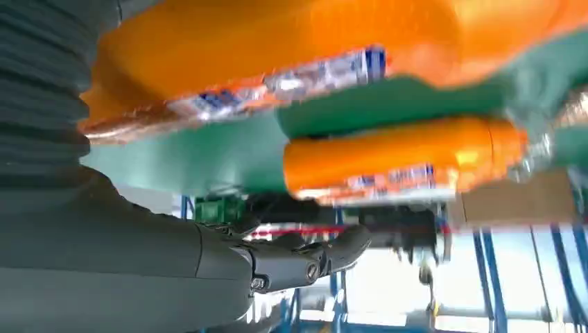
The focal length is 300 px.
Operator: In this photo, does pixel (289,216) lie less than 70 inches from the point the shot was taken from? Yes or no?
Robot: yes
